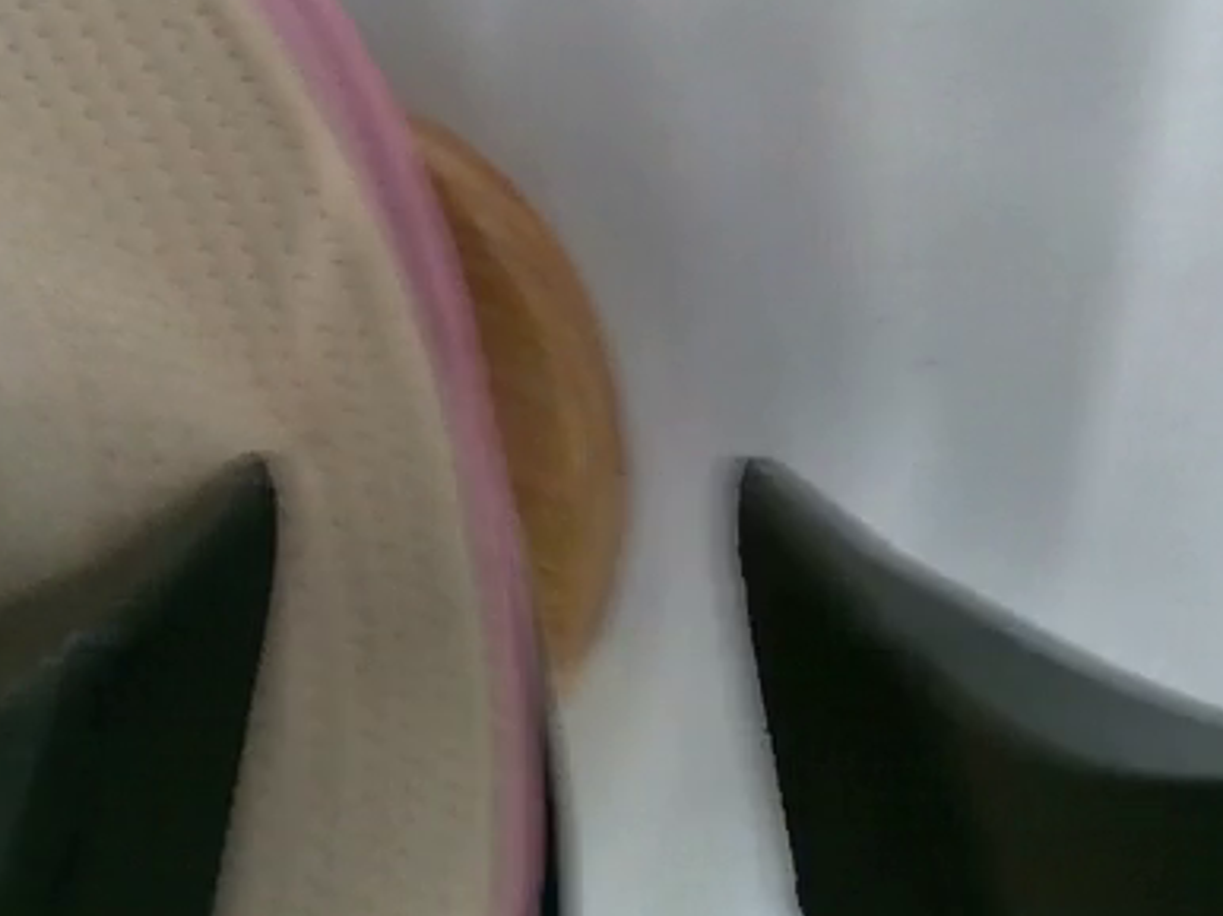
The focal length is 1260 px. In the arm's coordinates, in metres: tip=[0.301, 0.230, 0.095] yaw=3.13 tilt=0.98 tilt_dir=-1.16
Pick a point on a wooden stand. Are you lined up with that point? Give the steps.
Wooden stand: pixel (552, 423)
Going straight down, the gripper lands at: (499, 467)
Error right in the picture: about -0.031 m (measured parallel to the ground, though from here the point appears right of the landing spot)
Error up in the picture: about -0.003 m
Picture right, in the arm's axes = (cos(yaw), sin(yaw)) = (cos(3.13), sin(3.13)) = (-1.000, 0.012)
Picture up, in the arm's axes = (-sin(yaw), cos(yaw)) = (-0.012, -1.000)
Move = error right * picture right + error up * picture up = -0.031 * (-1.000, 0.012) + (-0.003) * (-0.012, -1.000) = (0.031, 0.003) m
New position = tip + move = (0.301, 0.230) + (0.031, 0.003) = (0.332, 0.233) m
Length of the move = sqrt(0.031^2 + 0.003^2) = 0.031 m
Lined up (within 0.02 m)? 0.031 >= 0.02, so no
